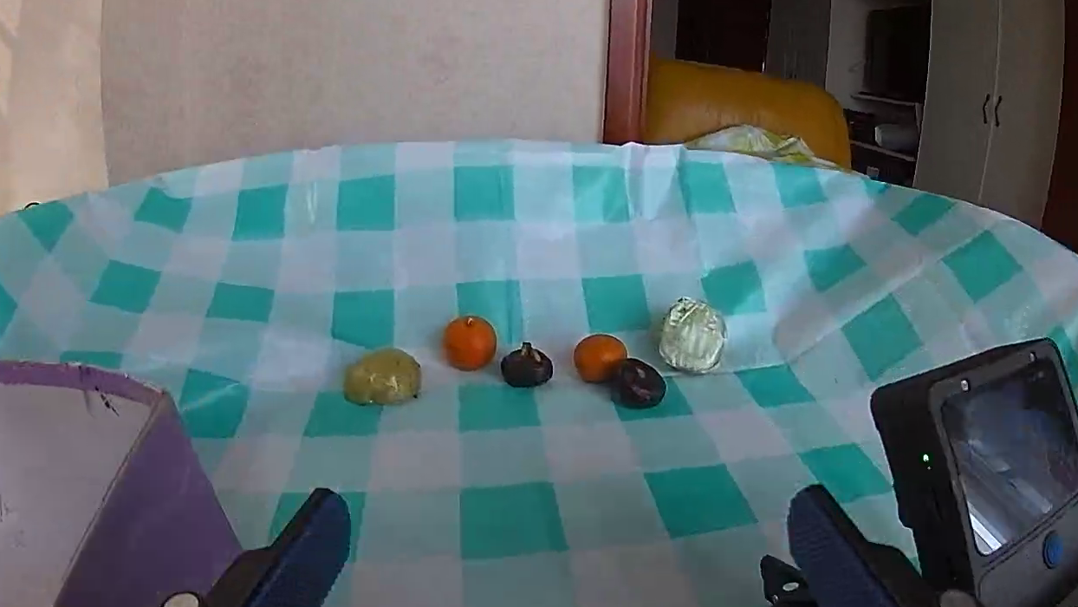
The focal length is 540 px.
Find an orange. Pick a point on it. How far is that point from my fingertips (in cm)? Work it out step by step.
Where the fingertips would meet: at (569, 483), depth ≈ 13.1 cm
Orange: at (469, 338), depth ≈ 41.7 cm
Forward = object depth − fingertip depth = 41.7 − 13.1 = 28.6 cm
Right of the fingertips ≈ -8.0 cm
Down from the fingertips ≈ -3.9 cm
Distance = √(forward² + right² + down²) = √(28.6² + (-8.0)² + (-3.9)²) = 30.0 cm
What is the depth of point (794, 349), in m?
0.452
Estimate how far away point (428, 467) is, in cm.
32.4
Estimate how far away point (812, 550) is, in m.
0.095
